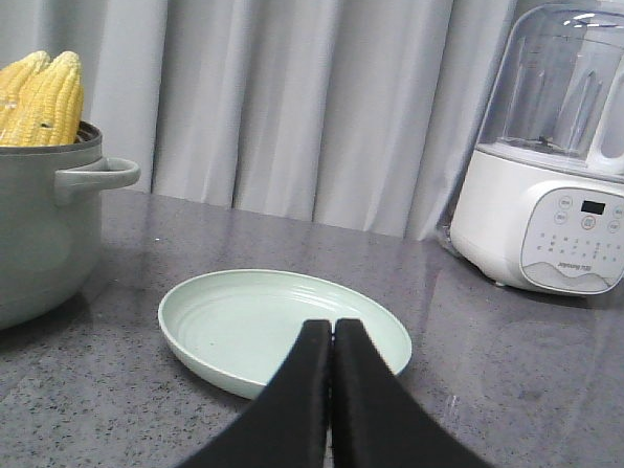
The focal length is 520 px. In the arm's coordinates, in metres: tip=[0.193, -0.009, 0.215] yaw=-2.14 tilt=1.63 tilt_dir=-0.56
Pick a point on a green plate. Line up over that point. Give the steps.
Green plate: at (241, 318)
Going straight down, the gripper lands: below the image
Error right in the image ≈ -0.050 m
Error up in the image ≈ 0.291 m
Image right, in the arm's axes = (cos(yaw), sin(yaw)) = (cos(-2.14), sin(-2.14)) = (-0.539, -0.842)
Image up, in the arm's axes = (-sin(yaw), cos(yaw)) = (0.842, -0.539)
Move = error right × image right + error up × image up = -0.050 × (-0.539, -0.842) + 0.291 × (0.842, -0.539) = (0.272, -0.115) m
Target = tip + move = (0.193, -0.009) + (0.272, -0.115) = (0.465, -0.124) m
Length of the move = √(0.272² + (-0.115)²) = 0.295 m
Lined up already (within 0.02 m)? 0.295 ≥ 0.02, so no
